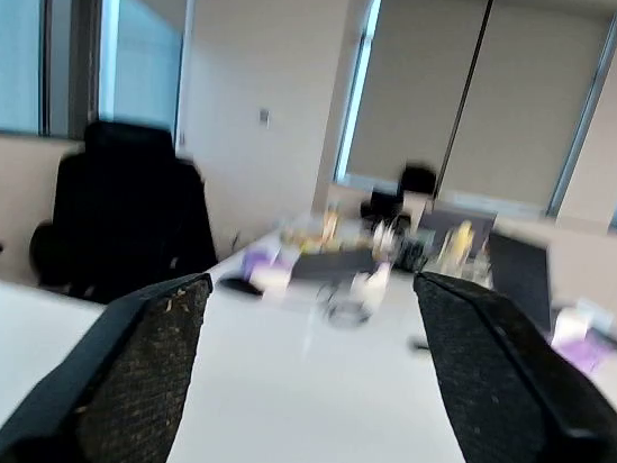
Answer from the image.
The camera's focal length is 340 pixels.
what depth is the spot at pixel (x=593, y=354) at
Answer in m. That's 0.595 m.
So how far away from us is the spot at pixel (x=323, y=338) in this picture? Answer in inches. The camera is 22.9 in from the spot at pixel (x=323, y=338).
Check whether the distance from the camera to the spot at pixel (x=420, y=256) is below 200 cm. yes
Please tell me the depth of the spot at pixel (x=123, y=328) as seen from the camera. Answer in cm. It's roughly 6.1 cm from the lens.
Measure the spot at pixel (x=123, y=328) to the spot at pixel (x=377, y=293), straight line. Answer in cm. The distance is about 84.5 cm.
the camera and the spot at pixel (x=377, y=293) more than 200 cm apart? no
